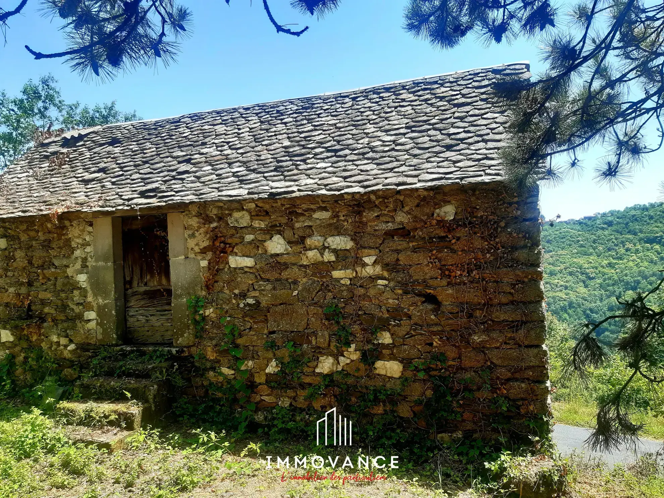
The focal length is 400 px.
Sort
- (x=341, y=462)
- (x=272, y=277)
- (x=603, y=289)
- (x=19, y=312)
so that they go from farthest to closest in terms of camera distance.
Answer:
(x=603, y=289) > (x=19, y=312) > (x=272, y=277) > (x=341, y=462)

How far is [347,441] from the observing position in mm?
4633

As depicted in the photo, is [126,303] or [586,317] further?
[586,317]

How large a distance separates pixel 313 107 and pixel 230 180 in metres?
2.55

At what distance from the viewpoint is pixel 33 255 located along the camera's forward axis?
6.16 metres

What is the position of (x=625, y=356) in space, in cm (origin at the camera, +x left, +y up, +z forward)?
(-238, -87, 326)

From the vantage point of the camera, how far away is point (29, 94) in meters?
18.4

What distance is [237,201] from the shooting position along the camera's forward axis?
5074mm

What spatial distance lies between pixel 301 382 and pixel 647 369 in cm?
348

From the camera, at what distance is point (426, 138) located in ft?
17.4

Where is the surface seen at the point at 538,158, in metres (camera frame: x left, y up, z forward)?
(-1.56, 0.68, 3.05)

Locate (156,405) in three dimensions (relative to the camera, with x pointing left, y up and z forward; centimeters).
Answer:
(218, -193, 498)

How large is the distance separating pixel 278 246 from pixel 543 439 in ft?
11.8

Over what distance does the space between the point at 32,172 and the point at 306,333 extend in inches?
245

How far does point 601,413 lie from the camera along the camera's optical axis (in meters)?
3.55

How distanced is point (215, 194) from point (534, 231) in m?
3.78

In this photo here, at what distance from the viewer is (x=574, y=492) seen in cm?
354

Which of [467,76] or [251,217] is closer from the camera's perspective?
[251,217]

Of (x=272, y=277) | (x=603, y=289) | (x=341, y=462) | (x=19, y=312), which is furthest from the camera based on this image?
(x=603, y=289)

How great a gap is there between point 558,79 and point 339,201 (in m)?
2.62

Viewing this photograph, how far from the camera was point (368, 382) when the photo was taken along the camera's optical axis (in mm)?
4723

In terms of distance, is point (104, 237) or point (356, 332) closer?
point (356, 332)

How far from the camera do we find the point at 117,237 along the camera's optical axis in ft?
19.7
